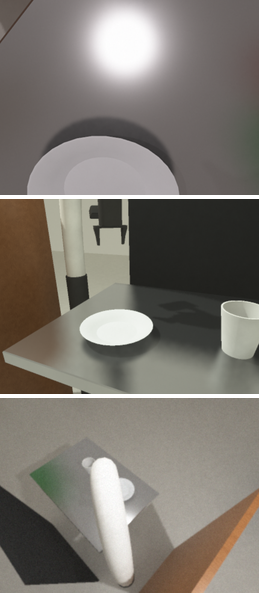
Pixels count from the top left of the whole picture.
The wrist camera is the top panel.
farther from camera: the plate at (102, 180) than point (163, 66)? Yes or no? Yes
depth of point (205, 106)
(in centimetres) About 27.4 cm
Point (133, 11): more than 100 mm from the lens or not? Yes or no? Yes
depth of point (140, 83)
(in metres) About 0.265 m
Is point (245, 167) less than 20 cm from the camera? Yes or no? No
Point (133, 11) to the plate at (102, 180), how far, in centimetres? About 18.6 cm
